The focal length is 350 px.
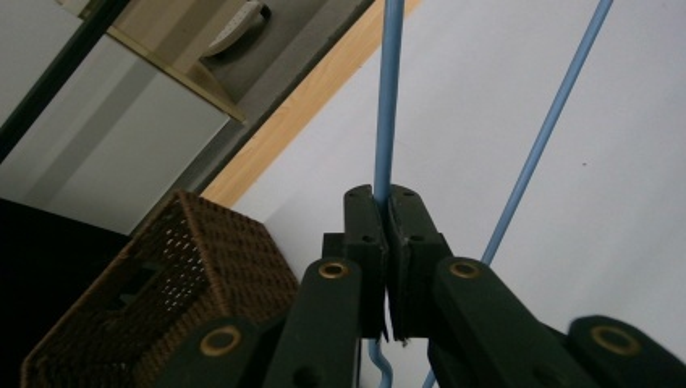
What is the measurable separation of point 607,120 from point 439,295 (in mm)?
291

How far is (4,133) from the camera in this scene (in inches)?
31.72

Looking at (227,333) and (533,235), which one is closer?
(227,333)

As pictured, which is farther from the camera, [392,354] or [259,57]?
[259,57]

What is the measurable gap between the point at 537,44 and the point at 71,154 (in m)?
1.37

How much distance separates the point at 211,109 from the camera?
1.38 metres

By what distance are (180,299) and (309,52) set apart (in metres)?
1.23

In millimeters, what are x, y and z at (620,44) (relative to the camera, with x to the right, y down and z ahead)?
(231, -125, 291)

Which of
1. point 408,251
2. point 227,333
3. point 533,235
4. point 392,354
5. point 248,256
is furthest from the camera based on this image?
point 248,256

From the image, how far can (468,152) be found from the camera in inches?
12.86

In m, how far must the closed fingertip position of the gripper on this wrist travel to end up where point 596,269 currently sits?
0.22

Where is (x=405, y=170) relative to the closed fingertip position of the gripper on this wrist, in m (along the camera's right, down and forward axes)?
(0.053, -0.031, 0.241)

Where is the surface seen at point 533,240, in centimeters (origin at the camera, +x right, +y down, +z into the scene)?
(14.9, 3.6, 27.4)

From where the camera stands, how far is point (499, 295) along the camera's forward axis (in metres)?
0.06

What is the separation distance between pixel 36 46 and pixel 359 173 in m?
1.09

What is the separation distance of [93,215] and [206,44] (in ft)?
2.51

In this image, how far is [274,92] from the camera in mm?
1457

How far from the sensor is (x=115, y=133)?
120.7cm

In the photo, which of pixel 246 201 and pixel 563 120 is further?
pixel 246 201

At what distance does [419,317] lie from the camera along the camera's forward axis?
0.267ft

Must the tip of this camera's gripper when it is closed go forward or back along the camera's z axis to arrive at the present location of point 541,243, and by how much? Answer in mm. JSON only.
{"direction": "forward", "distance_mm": 157}

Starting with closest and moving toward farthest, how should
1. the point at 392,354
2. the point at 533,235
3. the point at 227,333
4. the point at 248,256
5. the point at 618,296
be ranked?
the point at 227,333 < the point at 618,296 < the point at 533,235 < the point at 392,354 < the point at 248,256

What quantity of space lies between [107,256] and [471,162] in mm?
1281

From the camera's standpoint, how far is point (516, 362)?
0.05 metres

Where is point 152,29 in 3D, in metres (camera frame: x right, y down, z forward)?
(-0.629, -0.542, 1.150)

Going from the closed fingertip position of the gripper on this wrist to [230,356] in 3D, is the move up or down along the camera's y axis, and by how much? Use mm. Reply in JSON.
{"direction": "down", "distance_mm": 17}

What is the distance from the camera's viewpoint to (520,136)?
0.31 metres
